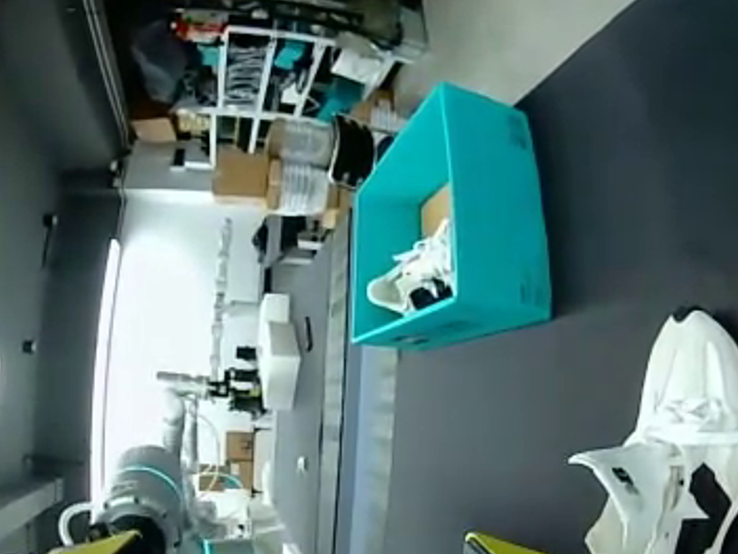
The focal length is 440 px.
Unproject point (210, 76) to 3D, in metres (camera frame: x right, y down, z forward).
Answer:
(-1.236, -1.768, 3.309)

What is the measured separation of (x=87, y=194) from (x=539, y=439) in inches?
212.35

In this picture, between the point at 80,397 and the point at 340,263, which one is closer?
the point at 340,263

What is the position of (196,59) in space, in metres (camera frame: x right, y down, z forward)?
(-1.274, -1.826, 3.060)

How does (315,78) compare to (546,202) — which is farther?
(315,78)

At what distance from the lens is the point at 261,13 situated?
2.640 metres

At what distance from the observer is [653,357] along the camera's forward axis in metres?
0.299

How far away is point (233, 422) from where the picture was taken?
426.5 centimetres

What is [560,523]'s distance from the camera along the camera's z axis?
401 millimetres

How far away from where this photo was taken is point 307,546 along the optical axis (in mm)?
1455

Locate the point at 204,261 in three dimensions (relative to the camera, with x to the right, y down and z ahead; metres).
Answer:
(-1.785, -0.220, 4.618)

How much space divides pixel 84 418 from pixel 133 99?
3613 mm

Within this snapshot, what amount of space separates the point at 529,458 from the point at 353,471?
2.425ft

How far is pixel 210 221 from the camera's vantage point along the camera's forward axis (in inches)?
187.02

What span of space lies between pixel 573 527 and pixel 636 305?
240 millimetres

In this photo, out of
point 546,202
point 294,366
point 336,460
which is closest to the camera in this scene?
point 546,202

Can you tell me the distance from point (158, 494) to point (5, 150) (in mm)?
4237

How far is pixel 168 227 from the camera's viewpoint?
15.231 ft

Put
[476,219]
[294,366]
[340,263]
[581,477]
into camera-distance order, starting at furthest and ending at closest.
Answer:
[294,366] > [340,263] > [476,219] > [581,477]

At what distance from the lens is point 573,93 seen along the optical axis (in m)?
0.487

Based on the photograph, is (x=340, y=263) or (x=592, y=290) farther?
(x=340, y=263)

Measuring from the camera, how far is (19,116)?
3.048 meters

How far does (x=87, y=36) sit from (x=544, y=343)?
4.307 metres
